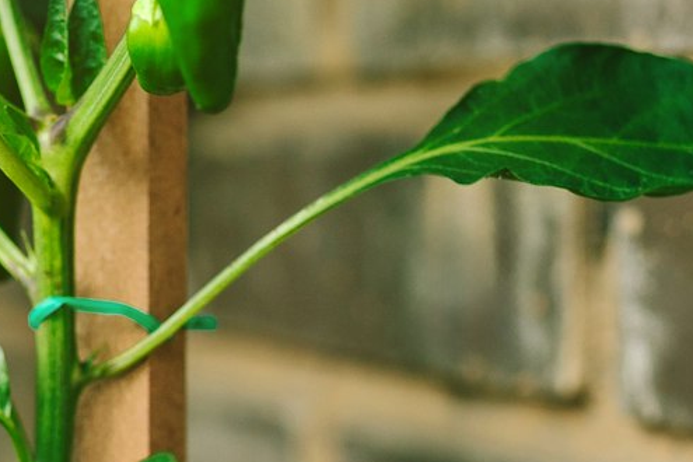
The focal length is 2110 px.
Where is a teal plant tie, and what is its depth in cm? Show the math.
Pixel: (108, 304)
Endpoints: (35, 304), (214, 321)
Size in the image = √((214 - 35)² + (321 - 304)²) = 180 px
Real size ≈ 2.9 cm
Distance from the camera = focal length · real size / size in the image = 2110 · 2.9 / 180 = 34.0 cm
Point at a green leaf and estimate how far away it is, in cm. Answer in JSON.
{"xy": [629, 128], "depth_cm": 32.2}
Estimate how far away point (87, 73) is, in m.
0.34
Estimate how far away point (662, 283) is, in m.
0.47
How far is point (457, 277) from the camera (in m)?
0.55
